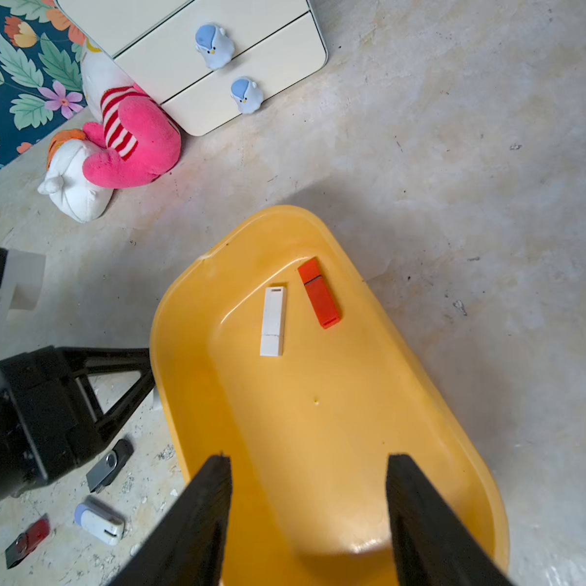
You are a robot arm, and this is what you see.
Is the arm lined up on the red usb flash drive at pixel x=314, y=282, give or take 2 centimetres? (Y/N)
N
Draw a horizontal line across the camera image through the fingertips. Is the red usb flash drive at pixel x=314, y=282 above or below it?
above
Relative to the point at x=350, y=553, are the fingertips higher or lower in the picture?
higher
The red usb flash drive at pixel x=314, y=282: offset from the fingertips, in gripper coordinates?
right by 1.4 centimetres, then down by 2.9 centimetres, then forward by 18.1 centimetres
